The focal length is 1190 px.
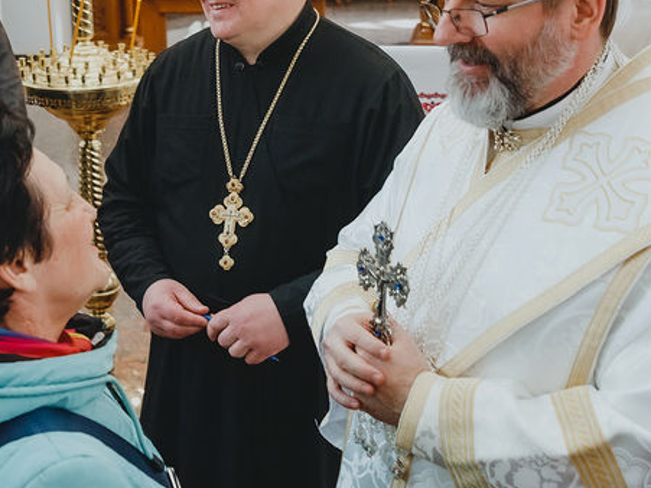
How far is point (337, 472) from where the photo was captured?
2541 mm

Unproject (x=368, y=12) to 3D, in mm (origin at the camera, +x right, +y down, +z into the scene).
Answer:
(462, -2508, 12941)

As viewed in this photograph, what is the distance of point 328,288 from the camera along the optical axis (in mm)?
2005

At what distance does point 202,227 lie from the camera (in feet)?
8.50

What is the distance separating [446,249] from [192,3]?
549cm

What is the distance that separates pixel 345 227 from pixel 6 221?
1061 millimetres

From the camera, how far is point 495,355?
175 centimetres

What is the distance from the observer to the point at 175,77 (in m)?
2.71

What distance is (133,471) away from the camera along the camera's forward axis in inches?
53.0

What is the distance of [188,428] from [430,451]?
3.28 ft

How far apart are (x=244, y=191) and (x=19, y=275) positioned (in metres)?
1.21

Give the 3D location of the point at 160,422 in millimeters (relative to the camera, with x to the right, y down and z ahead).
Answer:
(-361, 391, 2611)

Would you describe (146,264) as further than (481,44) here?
Yes

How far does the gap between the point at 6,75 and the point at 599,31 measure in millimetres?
2014

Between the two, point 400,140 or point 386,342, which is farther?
point 400,140

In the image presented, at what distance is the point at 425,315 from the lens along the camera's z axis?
1873 mm

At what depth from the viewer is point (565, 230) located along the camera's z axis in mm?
1737

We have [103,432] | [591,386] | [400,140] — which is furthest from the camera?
[400,140]

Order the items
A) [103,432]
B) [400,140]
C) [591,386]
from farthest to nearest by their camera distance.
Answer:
[400,140] → [591,386] → [103,432]

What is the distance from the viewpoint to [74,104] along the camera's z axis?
3079 mm

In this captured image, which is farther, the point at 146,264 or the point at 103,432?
the point at 146,264

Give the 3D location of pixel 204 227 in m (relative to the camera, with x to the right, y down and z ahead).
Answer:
(-0.26, -0.04, 2.59)

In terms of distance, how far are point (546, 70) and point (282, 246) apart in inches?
35.5
